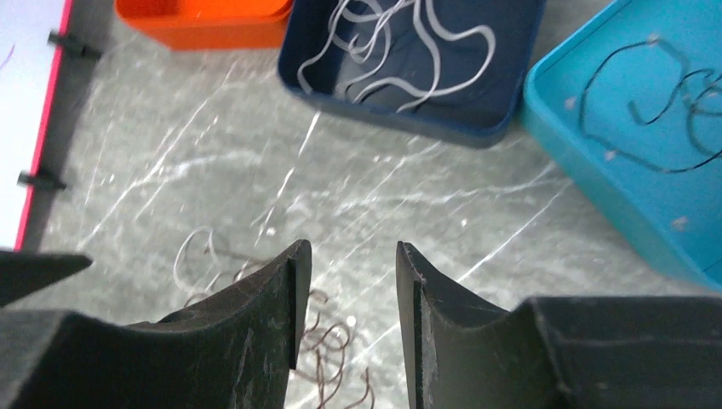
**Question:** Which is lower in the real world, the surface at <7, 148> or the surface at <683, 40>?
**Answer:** The surface at <683, 40> is lower.

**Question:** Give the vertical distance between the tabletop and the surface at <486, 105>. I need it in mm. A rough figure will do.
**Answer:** Its height is 0 millimeters.

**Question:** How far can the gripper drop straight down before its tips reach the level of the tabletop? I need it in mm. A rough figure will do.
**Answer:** The tips are 174 millimeters up.

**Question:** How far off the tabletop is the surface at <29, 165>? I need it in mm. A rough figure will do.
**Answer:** Its height is 30 millimeters.

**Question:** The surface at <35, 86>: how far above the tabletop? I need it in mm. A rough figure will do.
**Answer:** It's 41 millimeters up.

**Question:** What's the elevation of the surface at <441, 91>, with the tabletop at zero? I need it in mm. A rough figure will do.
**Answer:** Its height is 17 millimeters.

